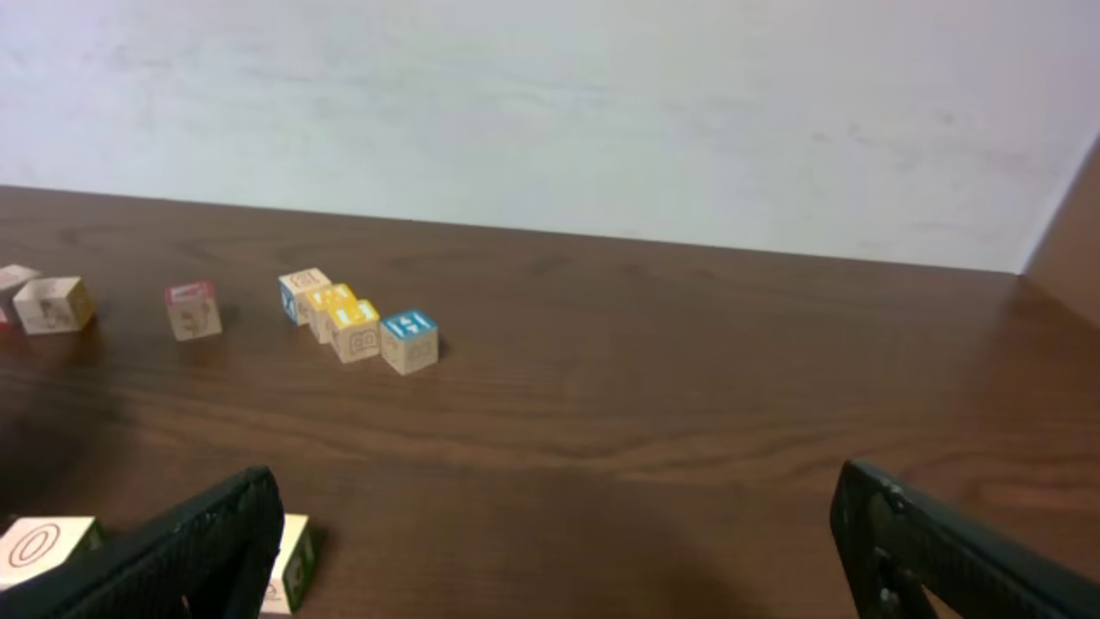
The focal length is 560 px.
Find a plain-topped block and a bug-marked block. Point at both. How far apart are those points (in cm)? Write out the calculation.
Plain-topped block: pixel (55, 308), depth: about 38.0 cm
Bug-marked block: pixel (409, 332), depth: about 37.7 cm
Difference in the image plane: about 24.6 cm
Depth difference = 38.0 - 37.7 = 0.3 cm
Distance = sqrt(difference in the image plane^2 + depth difference^2) = sqrt(24.6^2 + 0.3^2) = 24.6 cm
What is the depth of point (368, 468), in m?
0.311
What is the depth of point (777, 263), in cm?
60.3
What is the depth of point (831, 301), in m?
0.539
